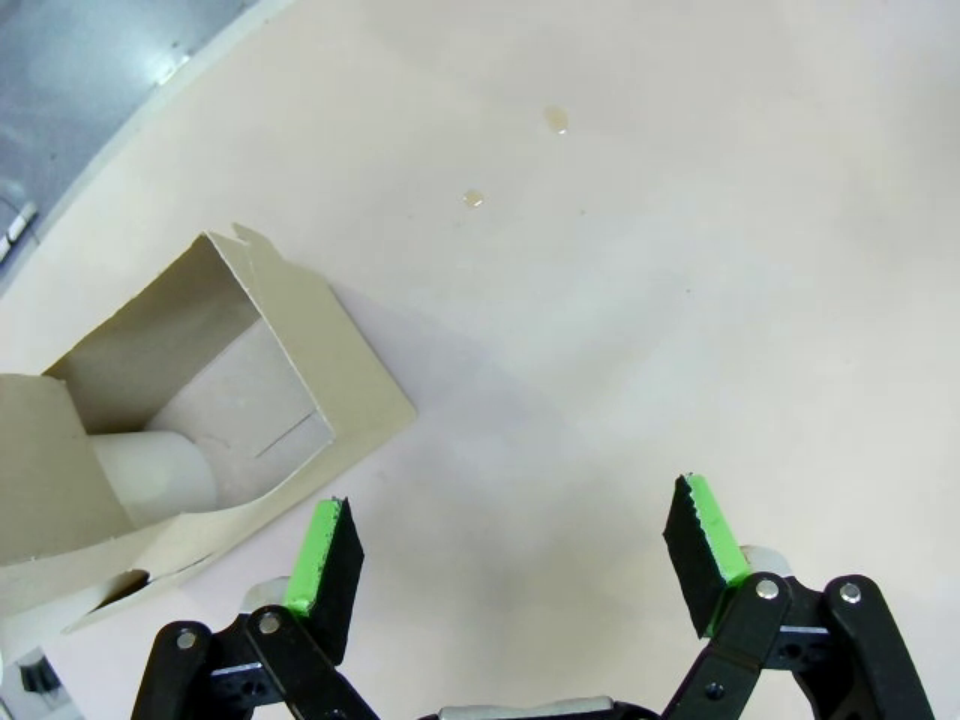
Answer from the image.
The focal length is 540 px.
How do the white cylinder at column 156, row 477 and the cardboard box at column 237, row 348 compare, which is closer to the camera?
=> the white cylinder
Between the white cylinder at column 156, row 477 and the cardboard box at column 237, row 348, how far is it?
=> approximately 3.1 inches
